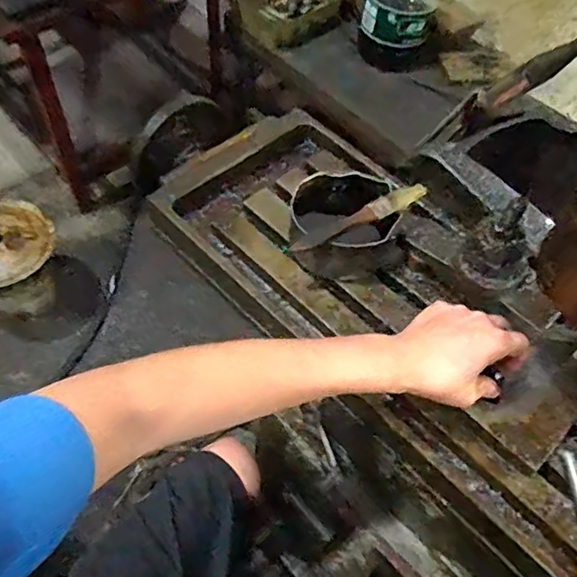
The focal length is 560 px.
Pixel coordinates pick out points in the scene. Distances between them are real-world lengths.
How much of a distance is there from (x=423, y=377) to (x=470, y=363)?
39 mm

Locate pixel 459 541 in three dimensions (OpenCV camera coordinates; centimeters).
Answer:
(17.7, 26.4, 58.0)

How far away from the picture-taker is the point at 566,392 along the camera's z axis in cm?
50.7

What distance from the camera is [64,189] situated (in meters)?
1.743

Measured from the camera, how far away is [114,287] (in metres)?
1.578

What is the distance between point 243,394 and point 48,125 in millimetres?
1802

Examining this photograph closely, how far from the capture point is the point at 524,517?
484 millimetres

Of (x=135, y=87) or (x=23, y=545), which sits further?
(x=135, y=87)

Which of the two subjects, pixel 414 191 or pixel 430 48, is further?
pixel 430 48

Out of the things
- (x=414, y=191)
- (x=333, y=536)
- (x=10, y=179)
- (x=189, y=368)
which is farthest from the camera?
(x=10, y=179)

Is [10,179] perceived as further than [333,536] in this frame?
Yes

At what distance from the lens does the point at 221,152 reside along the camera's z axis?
2.235ft

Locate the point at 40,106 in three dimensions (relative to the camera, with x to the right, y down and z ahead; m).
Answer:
(-0.814, -0.592, 1.862)

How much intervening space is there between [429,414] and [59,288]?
126.0 cm

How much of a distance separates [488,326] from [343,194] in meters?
0.226

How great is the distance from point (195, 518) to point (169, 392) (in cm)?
35.2

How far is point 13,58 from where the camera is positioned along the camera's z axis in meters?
2.140

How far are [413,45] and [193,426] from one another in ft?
4.432

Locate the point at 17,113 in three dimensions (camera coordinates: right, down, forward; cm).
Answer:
(-91.4, -58.6, 190.8)

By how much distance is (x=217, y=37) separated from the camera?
180.0cm

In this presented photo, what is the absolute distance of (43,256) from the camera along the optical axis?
1317mm

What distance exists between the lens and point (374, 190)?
0.597 meters

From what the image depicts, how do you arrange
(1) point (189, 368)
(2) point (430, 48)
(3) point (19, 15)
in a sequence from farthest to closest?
(2) point (430, 48) → (3) point (19, 15) → (1) point (189, 368)
